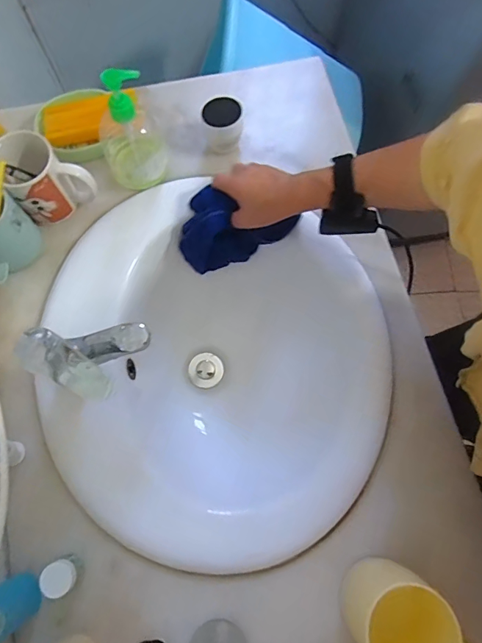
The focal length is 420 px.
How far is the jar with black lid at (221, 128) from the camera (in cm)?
62.8
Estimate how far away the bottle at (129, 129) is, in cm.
56.0
